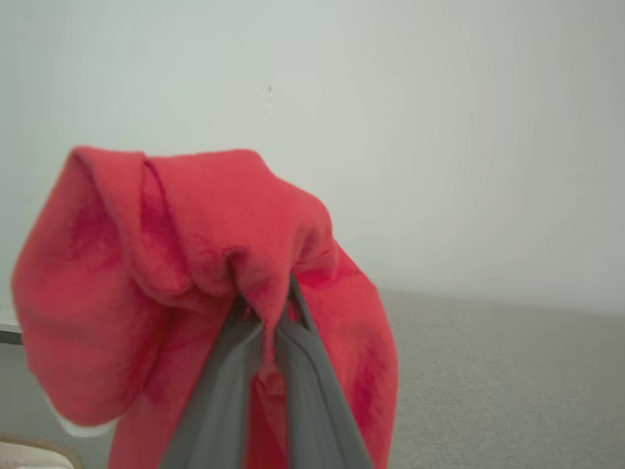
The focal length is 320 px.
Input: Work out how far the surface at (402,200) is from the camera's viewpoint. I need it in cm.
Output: 57.0 centimeters
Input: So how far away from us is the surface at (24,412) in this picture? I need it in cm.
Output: 50.8 centimeters
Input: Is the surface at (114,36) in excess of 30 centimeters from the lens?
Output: yes
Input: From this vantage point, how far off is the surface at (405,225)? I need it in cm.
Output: 58.8 centimeters
